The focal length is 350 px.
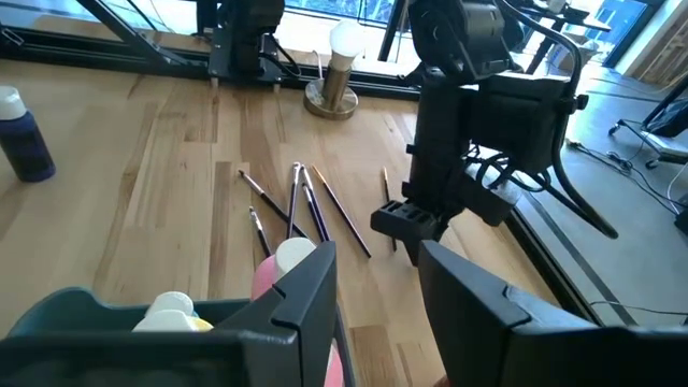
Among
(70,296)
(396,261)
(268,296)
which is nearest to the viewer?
(268,296)

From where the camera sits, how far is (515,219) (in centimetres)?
50.2

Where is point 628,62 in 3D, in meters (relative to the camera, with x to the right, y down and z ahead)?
(3.617, -1.709, 4.515)

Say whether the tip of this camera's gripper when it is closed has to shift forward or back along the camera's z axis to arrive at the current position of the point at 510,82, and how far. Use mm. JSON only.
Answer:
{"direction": "forward", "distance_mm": 170}

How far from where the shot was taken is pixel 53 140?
0.43 m

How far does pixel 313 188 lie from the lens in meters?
0.47

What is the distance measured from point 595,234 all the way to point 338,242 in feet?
7.02

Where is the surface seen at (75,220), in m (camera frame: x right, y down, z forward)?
(-0.284, 0.028, 0.355)

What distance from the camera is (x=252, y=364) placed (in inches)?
1.44

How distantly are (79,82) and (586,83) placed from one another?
489.1cm

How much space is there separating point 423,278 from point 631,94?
5400 millimetres

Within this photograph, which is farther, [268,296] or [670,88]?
[670,88]

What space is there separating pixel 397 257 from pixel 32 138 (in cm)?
40.9

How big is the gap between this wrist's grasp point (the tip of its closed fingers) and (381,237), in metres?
0.33

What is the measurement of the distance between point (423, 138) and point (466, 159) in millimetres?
46

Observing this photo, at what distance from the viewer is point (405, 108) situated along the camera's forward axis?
2.322 ft

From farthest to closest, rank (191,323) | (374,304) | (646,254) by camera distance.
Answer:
(646,254)
(374,304)
(191,323)

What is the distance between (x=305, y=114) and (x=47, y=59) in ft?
1.32

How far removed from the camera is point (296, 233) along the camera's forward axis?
0.41m

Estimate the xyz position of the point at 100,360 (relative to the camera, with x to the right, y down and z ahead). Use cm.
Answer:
(-2.5, 1.7, 3.5)

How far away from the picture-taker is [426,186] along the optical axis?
1.170 feet

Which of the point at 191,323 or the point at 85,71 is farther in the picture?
the point at 85,71

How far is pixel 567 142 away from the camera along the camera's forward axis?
2803 mm

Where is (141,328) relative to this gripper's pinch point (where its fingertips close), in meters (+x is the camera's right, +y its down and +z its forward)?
(-0.099, 0.038, 0.036)

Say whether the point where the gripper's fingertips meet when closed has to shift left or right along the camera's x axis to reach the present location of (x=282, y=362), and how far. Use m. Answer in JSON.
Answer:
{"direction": "left", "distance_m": 0.020}

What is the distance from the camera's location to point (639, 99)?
4.08m

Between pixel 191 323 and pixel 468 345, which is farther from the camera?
pixel 191 323
